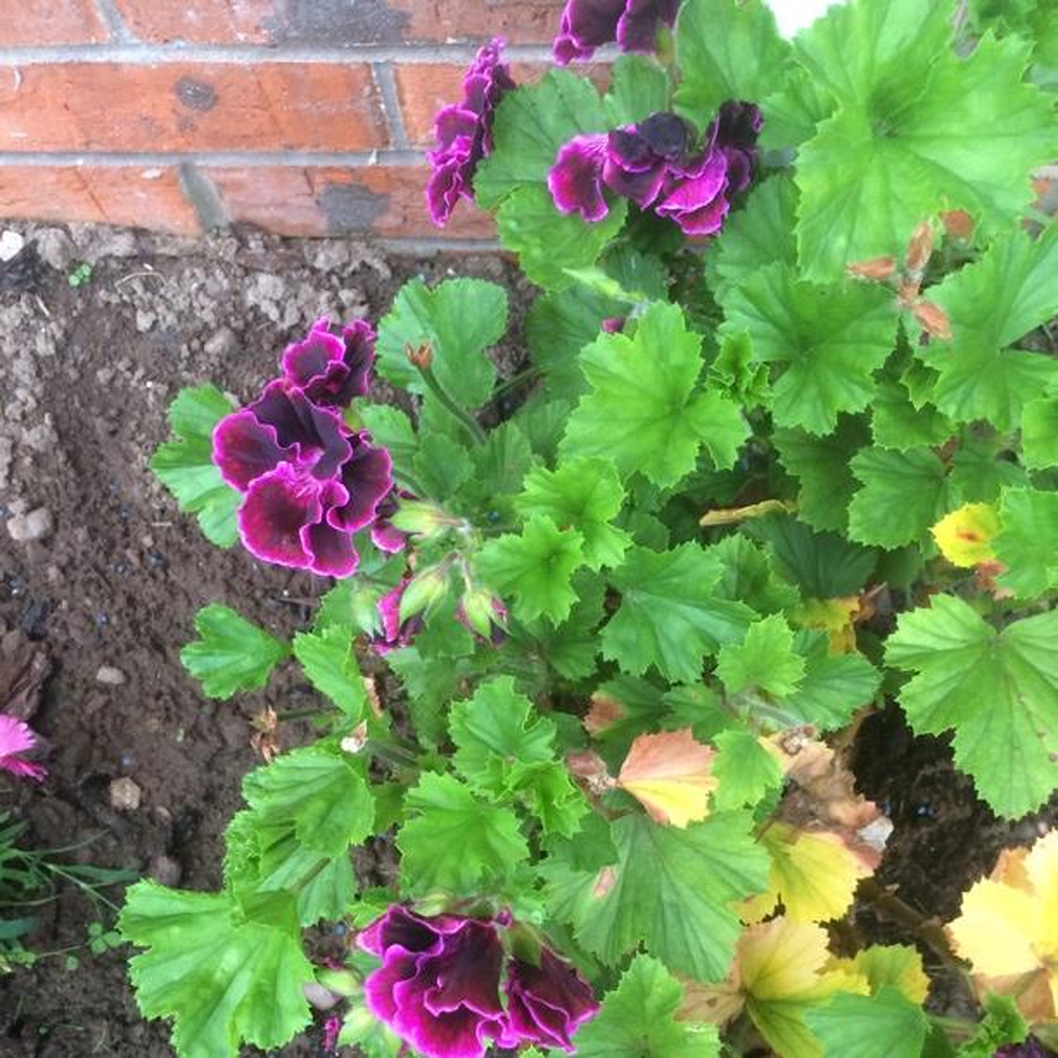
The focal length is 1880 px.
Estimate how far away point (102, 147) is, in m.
1.052
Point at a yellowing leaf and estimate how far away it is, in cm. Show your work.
Position in the image: (808, 875)
Opposite edges: (744, 905), (860, 861)
Apparent span = sqrt((860 - 744)**2 + (905 - 861)**2) = 124 px
Physical span ~ 5.5 cm
Distance from the camera = focal length * physical span / apparent span = 1880 * 5.5 / 124 = 83.4 cm
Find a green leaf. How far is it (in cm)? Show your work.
Position in the image: (911, 132)
Opposite edges: (801, 263), (1008, 38)
Apparent span = sqrt((1008 - 801)**2 + (263 - 38)**2) = 306 px
Physical span ~ 11.3 cm
Distance from the camera = focal length * physical span / apparent span = 1880 * 11.3 / 306 = 69.4 cm
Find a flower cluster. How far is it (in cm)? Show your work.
Position in the image: (306, 457)
Opposite edges: (296, 567), (324, 318)
Apparent span = sqrt((324 - 296)**2 + (567 - 318)**2) = 251 px
Physical span ~ 9.8 cm
Distance from the camera = focal length * physical span / apparent span = 1880 * 9.8 / 251 = 73.4 cm
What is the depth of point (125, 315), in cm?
108.7
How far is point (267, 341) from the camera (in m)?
1.080
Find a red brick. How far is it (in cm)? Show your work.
Position in the image: (341, 201)
Opposite edges: (216, 187), (490, 218)
Apparent span = sqrt((490 - 216)**2 + (218 - 187)**2) = 276 px
Physical span ~ 15.7 cm
Distance from the camera = focal length * physical span / apparent span = 1880 * 15.7 / 276 = 106.9 cm
